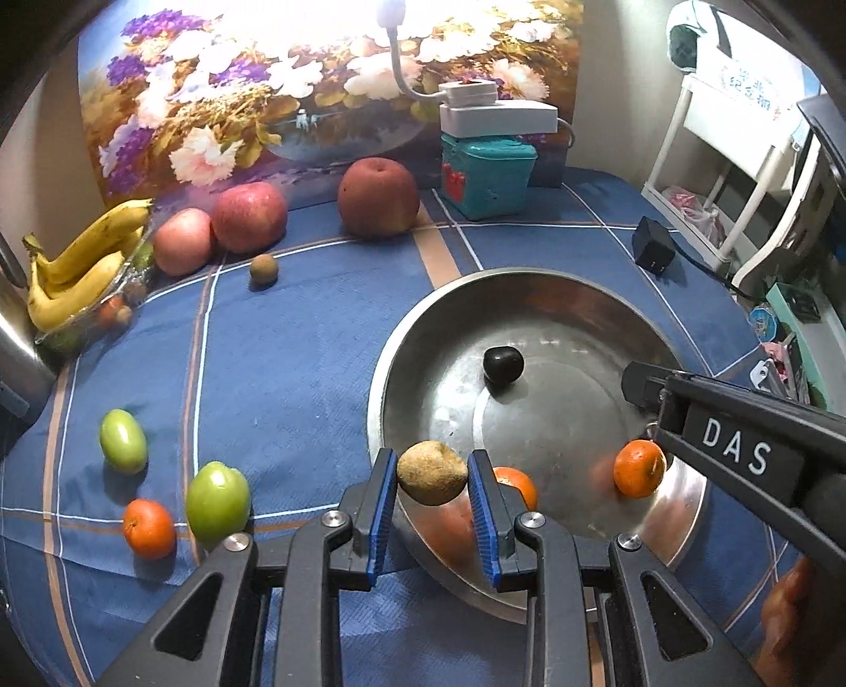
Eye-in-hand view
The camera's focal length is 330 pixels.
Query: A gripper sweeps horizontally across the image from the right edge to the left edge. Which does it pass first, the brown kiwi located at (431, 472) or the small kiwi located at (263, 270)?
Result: The brown kiwi
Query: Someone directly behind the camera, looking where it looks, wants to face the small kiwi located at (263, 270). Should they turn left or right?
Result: Left
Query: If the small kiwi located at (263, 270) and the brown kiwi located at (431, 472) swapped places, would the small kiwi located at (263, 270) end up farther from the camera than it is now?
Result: No
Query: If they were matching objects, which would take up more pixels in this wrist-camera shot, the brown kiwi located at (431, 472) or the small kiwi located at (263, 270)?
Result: The brown kiwi
